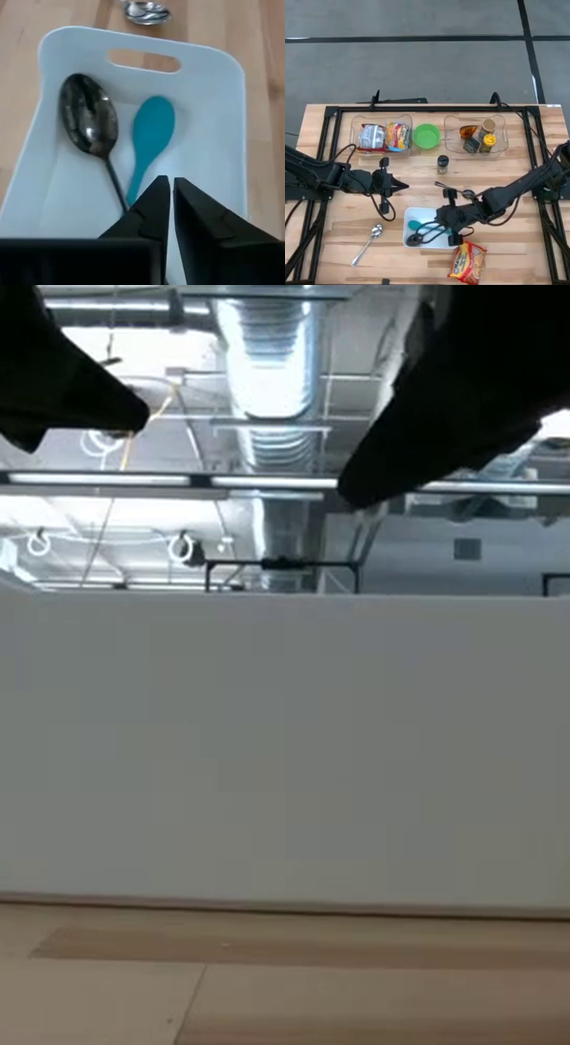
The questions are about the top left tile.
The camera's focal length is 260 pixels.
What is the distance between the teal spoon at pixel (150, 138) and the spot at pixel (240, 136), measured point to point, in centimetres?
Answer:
8.6
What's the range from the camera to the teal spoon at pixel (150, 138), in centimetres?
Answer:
22.7
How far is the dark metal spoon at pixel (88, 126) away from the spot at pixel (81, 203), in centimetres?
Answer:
6.3
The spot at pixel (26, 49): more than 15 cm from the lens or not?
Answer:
yep
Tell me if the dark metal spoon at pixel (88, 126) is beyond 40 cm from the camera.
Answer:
nope
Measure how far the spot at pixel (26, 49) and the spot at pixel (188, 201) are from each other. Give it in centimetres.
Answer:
26.3
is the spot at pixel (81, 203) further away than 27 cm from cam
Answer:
nope
